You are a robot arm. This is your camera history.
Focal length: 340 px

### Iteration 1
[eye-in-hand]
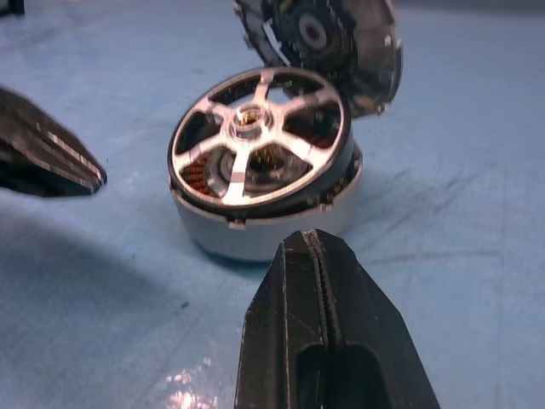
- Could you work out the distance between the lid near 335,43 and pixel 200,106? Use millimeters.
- About 67 millimetres.

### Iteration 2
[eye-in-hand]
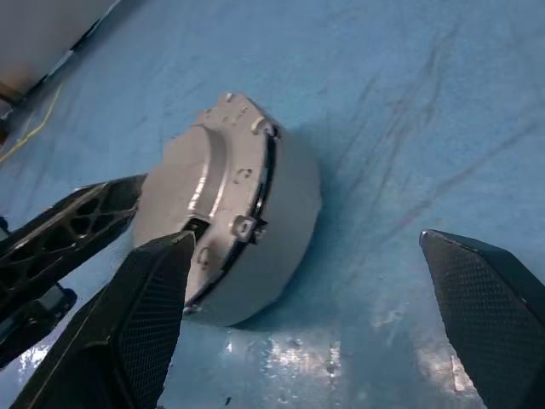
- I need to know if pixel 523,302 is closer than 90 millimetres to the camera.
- Yes.
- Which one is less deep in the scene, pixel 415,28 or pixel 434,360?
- Pixel 434,360.
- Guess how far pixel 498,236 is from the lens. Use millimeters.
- About 100 millimetres.
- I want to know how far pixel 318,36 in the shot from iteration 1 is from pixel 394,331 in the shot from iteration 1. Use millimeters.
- About 131 millimetres.
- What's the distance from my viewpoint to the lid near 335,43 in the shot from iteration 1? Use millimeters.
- About 144 millimetres.
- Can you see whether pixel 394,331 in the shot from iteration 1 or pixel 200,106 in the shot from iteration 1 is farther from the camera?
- Pixel 200,106 in the shot from iteration 1.
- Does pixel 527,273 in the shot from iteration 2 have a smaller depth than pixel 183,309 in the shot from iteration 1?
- Yes.
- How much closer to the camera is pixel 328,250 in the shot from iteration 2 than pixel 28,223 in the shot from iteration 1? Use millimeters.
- 45 millimetres.
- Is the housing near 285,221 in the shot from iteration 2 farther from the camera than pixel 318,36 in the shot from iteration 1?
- No.
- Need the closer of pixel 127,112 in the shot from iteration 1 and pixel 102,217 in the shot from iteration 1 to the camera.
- Pixel 102,217 in the shot from iteration 1.
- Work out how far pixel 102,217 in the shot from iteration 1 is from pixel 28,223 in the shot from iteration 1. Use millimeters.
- About 41 millimetres.
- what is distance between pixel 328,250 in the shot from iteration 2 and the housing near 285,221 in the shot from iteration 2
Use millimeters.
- About 26 millimetres.
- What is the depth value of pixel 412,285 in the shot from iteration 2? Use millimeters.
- About 110 millimetres.
